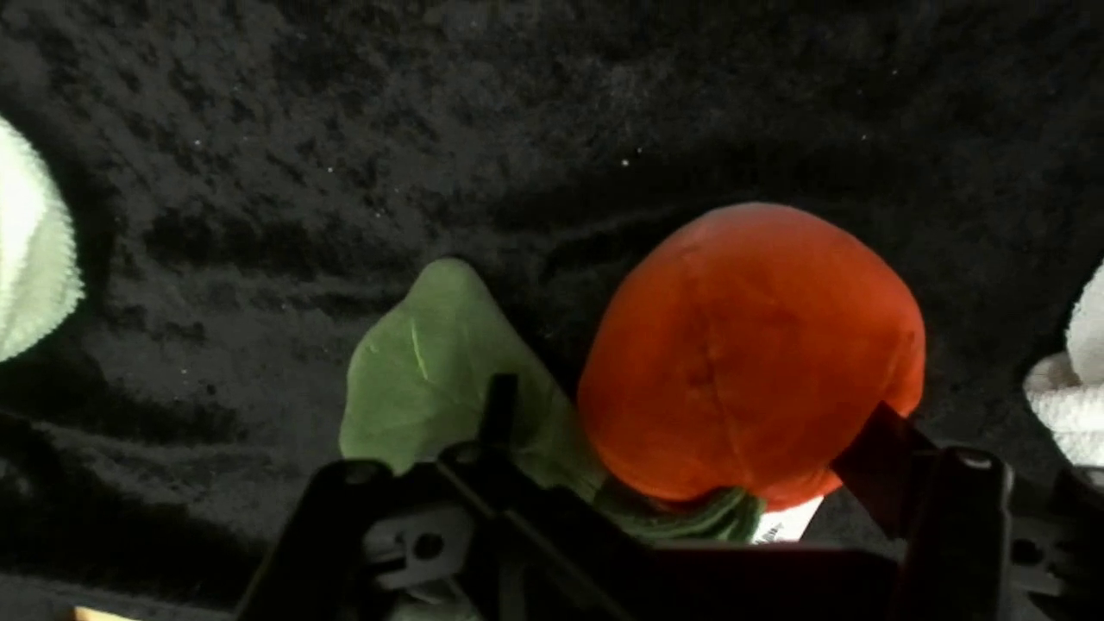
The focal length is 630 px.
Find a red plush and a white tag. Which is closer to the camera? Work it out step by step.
Red plush: pixel (761, 337), depth ≈ 13.0 cm
White tag: pixel (783, 524), depth ≈ 20.8 cm
Comparison: 13.0 < 20.8
Closer: red plush
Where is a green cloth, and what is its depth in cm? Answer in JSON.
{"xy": [435, 348], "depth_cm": 16.3}
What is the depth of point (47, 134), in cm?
18.1
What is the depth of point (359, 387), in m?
0.16
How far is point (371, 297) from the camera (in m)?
0.19
